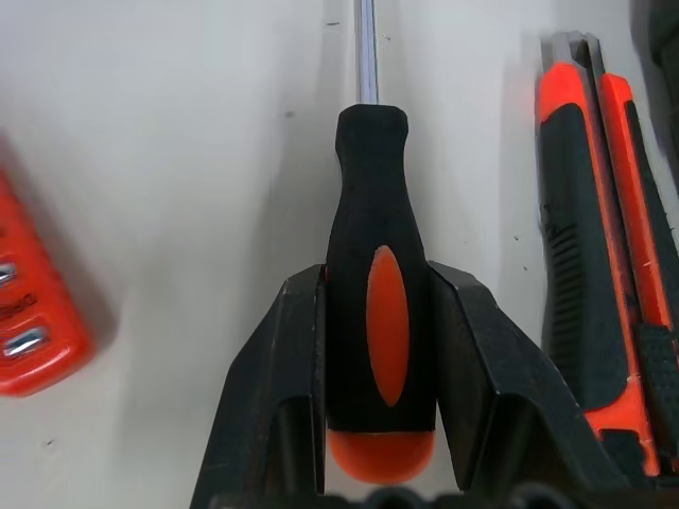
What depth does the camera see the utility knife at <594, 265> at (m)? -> Roughly 0.097 m
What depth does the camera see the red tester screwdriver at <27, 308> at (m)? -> Roughly 0.085 m
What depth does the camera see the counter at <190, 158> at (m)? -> Roughly 0.113 m
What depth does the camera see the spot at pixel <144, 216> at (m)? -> Roughly 0.107 m
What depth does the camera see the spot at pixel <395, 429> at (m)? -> Roughly 0.079 m
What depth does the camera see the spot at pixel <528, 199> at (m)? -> Roughly 0.119 m
